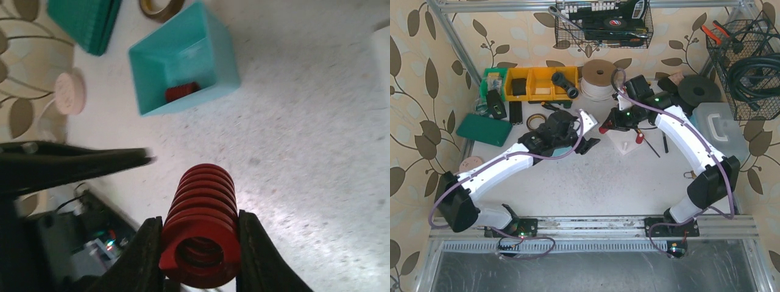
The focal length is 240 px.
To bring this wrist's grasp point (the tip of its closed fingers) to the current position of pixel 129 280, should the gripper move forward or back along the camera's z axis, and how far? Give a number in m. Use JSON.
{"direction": "back", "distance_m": 0.039}

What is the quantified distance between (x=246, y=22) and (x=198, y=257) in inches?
12.28

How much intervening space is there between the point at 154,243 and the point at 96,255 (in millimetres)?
532

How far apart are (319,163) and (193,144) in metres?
0.185

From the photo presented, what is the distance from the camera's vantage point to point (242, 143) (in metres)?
0.334

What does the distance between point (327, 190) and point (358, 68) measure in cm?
13.7

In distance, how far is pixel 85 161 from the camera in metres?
0.123

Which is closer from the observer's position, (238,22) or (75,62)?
(238,22)

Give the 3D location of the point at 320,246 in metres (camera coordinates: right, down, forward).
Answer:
(0.153, 0.122, 0.283)

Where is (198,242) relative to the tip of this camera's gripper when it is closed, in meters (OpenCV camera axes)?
(0.001, 0.007, 0.000)

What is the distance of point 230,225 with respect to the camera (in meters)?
0.085

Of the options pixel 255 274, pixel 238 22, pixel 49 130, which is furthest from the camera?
pixel 49 130

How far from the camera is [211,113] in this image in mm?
360

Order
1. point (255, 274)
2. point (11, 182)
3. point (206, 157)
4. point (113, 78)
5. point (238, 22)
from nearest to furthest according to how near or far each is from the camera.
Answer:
point (255, 274), point (11, 182), point (238, 22), point (206, 157), point (113, 78)

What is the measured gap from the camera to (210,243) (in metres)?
0.096

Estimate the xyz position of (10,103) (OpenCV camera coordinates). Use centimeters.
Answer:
(-45.4, -10.3, 58.2)

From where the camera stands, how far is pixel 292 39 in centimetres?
28.3

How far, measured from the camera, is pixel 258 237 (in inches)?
2.71

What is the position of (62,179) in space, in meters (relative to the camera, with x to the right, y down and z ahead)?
(-0.066, 0.018, 0.118)

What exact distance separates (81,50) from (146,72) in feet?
0.965

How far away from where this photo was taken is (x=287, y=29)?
286 millimetres

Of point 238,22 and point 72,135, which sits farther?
point 72,135

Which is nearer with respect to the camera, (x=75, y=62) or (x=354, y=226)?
(x=354, y=226)

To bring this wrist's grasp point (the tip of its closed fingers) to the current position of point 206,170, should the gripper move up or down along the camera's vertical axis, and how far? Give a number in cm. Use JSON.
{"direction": "up", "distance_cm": 2.0}

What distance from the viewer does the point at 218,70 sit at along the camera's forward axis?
0.904 feet

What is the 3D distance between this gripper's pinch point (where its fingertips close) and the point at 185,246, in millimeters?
9

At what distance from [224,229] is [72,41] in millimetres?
722
